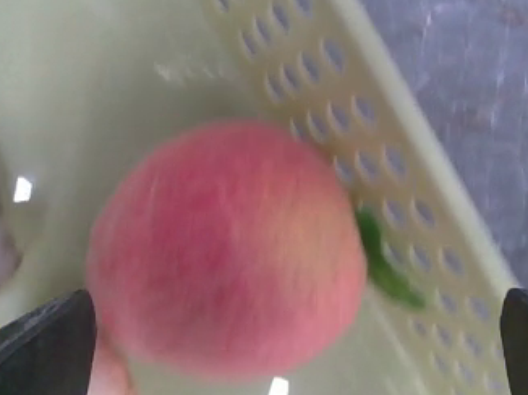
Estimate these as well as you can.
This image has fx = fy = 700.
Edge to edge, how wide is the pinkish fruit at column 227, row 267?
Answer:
~69 millimeters
